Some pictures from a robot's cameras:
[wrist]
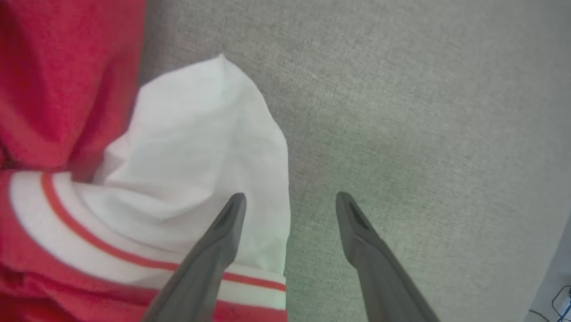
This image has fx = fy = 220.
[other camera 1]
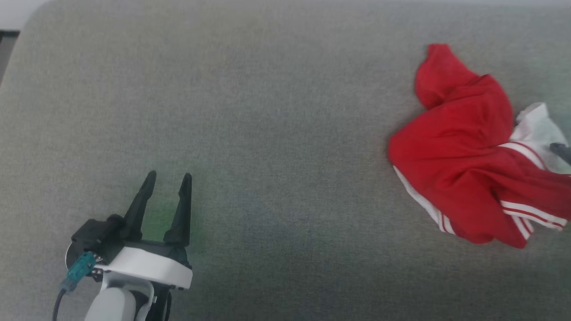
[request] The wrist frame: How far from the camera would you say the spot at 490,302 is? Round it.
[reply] 18 cm
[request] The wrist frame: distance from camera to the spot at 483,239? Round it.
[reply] 18 cm
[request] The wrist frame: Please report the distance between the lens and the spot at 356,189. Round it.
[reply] 15 cm
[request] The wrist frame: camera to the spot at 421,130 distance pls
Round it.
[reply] 16 cm
